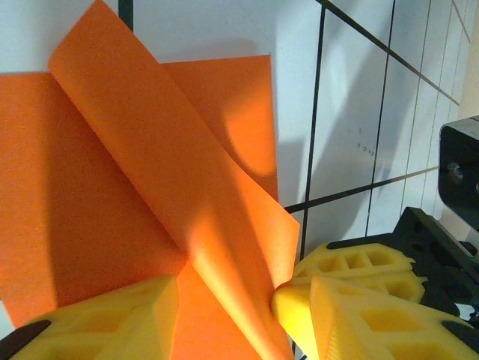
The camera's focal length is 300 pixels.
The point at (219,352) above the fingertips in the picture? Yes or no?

no

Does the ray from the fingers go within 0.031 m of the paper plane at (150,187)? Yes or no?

no

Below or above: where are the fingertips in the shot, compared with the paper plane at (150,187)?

below

